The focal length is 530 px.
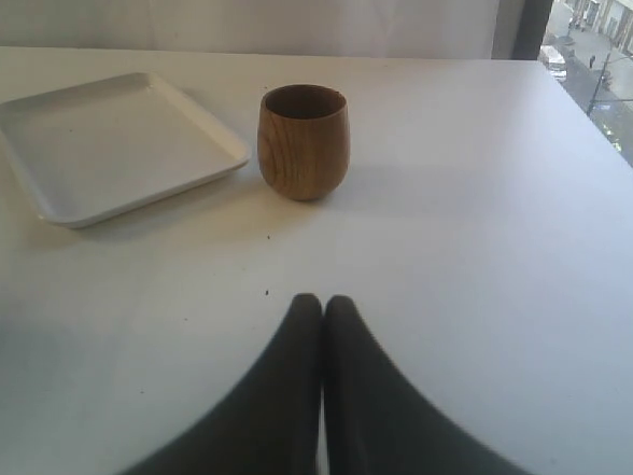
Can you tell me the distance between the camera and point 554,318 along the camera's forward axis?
1.141ft

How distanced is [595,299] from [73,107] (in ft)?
1.70

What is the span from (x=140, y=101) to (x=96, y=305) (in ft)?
0.98

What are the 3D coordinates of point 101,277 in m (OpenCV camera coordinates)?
(-0.147, 0.027, 0.368)

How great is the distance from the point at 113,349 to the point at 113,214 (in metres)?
0.13

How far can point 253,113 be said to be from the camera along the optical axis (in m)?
0.57

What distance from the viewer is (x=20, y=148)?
493 millimetres

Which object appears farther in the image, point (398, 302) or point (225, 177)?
point (225, 177)

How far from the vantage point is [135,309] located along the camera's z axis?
1.136 feet

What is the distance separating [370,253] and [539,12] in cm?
52.5

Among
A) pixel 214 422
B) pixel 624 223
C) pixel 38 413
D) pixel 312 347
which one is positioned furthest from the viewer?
pixel 624 223

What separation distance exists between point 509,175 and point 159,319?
1.081 feet

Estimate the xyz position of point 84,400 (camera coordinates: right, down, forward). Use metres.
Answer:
(-0.125, 0.088, 0.295)

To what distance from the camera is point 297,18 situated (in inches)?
27.12

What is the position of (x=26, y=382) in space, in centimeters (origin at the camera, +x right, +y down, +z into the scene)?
(-16.1, 8.0, 30.3)

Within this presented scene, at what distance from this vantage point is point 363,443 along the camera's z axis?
0.217 ft

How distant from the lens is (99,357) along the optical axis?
1.041 ft

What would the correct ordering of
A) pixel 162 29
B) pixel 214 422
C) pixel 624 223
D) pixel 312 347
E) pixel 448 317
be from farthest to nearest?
pixel 162 29, pixel 624 223, pixel 448 317, pixel 312 347, pixel 214 422

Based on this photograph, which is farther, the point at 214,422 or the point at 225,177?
the point at 225,177

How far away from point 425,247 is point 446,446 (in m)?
0.34

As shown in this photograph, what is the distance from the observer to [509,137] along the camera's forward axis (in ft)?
1.77

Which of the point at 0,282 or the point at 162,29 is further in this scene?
the point at 162,29

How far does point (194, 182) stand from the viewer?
44.0cm
